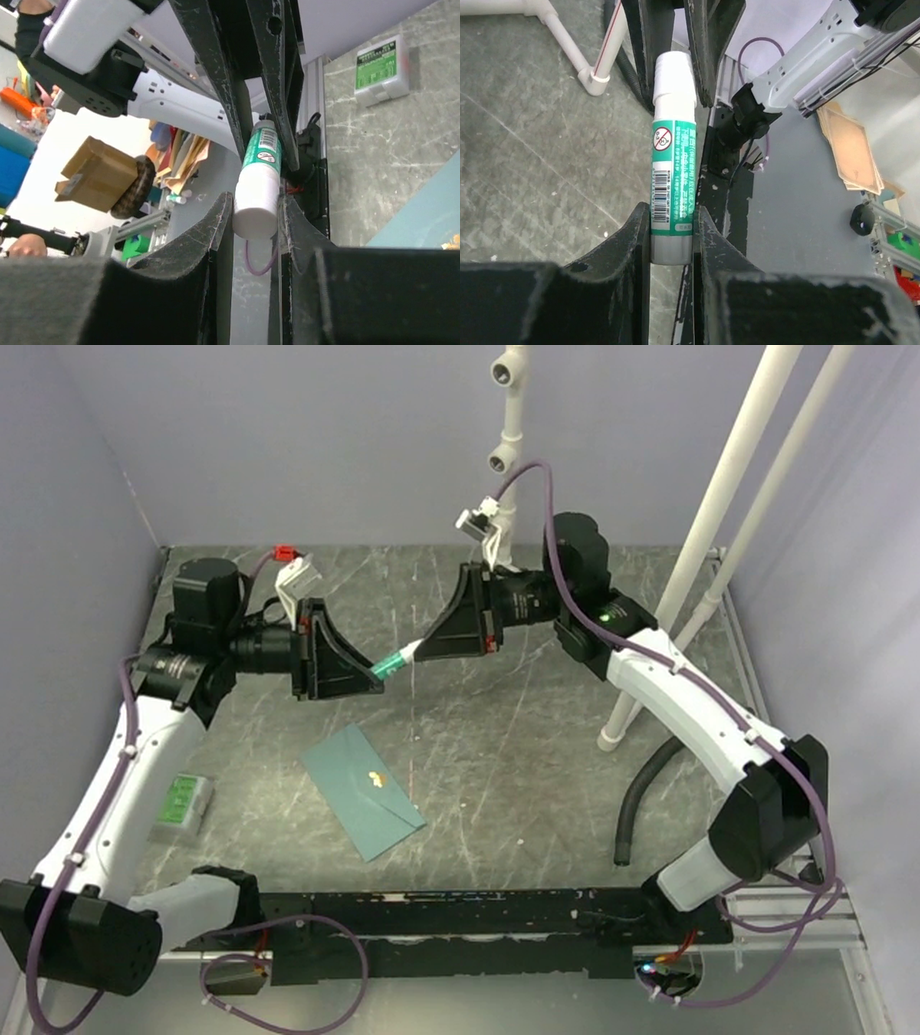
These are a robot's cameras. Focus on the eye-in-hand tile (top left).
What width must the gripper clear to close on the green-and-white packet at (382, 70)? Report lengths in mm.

92 mm

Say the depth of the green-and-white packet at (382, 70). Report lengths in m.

0.566 m

